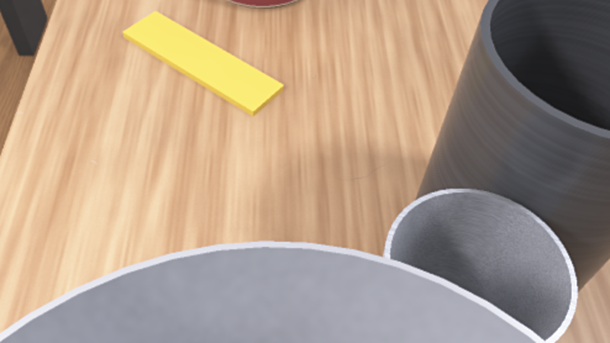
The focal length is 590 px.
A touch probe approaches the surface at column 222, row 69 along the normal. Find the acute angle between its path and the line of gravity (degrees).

0°

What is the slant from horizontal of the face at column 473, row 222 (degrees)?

87°

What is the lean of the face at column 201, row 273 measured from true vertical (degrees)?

5°

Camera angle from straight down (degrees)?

38°

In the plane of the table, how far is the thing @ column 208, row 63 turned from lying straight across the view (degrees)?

37°

